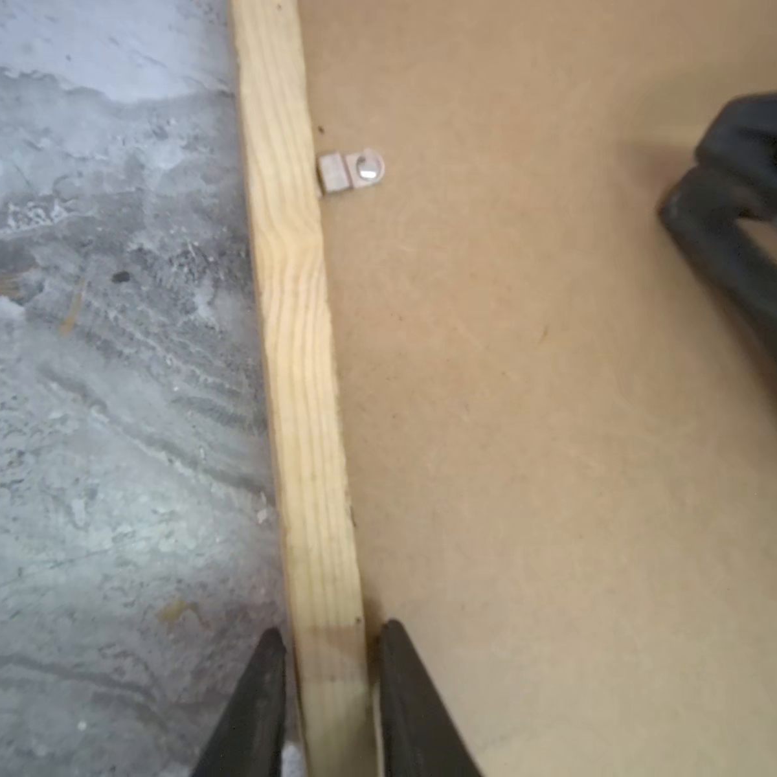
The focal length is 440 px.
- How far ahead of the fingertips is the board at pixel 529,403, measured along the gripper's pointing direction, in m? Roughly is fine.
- Roughly 0.03 metres ahead of the tips.
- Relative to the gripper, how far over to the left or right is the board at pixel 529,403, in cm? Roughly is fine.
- It's 5 centimetres right.
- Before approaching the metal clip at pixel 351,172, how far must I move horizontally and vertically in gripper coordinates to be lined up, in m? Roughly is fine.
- Shift 0.01 metres right and 0.09 metres up.
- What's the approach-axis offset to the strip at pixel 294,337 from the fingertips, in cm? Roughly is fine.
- That'd be 2 centimetres.
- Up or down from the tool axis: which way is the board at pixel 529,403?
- In the gripper frame, the vertical direction toward the board at pixel 529,403 is up.
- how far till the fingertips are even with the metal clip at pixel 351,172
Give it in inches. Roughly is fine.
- About 2 inches.
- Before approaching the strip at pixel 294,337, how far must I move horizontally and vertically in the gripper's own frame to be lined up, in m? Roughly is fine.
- It's 0.01 metres left and 0.06 metres up in the gripper's frame.
